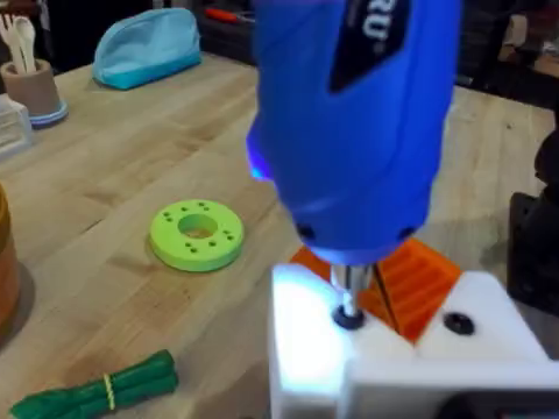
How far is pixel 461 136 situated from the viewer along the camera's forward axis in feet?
2.279

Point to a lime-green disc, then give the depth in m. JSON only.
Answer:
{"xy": [197, 233], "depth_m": 0.414}

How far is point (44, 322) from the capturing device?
313 millimetres

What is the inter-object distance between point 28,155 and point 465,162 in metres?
0.579

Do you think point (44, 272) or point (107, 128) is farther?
point (107, 128)

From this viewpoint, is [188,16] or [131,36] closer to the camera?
[131,36]

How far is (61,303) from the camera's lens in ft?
1.081

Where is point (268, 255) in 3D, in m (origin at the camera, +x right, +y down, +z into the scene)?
(-0.011, 0.045, 0.410)

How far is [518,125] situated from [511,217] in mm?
333

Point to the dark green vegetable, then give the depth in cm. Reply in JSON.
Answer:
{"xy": [100, 392], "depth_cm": 25.6}

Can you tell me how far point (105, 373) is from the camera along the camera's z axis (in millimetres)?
290

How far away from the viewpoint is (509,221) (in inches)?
19.97

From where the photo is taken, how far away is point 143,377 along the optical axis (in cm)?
27.0

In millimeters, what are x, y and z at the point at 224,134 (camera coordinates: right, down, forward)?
(-78, -106, 594)

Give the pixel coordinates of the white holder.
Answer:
(394, 361)

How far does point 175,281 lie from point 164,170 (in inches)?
7.09

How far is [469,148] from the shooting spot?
66.3cm

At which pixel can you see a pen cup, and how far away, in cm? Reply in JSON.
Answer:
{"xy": [29, 80], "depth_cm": 50.3}

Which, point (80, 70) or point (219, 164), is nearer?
point (219, 164)

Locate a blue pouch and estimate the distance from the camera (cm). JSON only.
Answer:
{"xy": [149, 49], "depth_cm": 68.5}

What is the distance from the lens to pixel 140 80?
2.213 feet

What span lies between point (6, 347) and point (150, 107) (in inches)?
16.59
